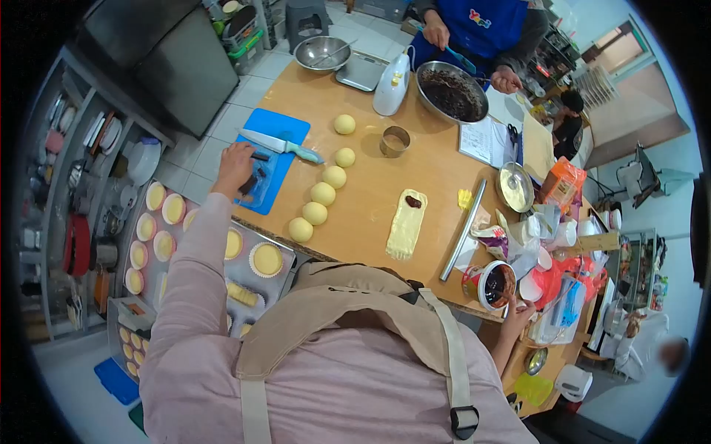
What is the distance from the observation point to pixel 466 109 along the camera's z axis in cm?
65.0

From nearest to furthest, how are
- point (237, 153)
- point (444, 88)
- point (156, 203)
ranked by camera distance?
1. point (237, 153)
2. point (156, 203)
3. point (444, 88)

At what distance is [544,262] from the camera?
1.867 ft

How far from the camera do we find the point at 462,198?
0.646 m

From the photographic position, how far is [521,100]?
1643 millimetres

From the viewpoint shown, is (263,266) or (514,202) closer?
(263,266)

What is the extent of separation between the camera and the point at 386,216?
61.5 cm

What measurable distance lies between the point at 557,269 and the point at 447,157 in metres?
0.533

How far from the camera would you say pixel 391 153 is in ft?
2.054

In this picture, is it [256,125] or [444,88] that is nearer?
[256,125]

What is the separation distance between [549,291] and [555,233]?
0.200 metres

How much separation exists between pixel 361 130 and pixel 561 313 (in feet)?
3.235

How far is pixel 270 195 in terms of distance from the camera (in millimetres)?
565

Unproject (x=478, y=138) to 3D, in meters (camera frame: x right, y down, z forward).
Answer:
(0.413, -0.322, 0.675)

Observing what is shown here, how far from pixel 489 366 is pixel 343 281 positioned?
0.870ft

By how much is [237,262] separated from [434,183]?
617 millimetres

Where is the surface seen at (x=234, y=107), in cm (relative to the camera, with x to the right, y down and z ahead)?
(-89.8, -87.7, 126.8)

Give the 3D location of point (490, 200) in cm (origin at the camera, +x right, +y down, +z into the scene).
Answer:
(42.7, -10.0, 66.0)

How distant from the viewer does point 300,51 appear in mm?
570

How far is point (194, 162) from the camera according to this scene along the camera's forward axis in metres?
1.194

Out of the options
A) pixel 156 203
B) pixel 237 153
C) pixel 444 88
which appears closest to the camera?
pixel 237 153

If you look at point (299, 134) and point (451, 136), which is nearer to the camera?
point (299, 134)

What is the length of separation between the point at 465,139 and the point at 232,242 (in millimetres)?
781
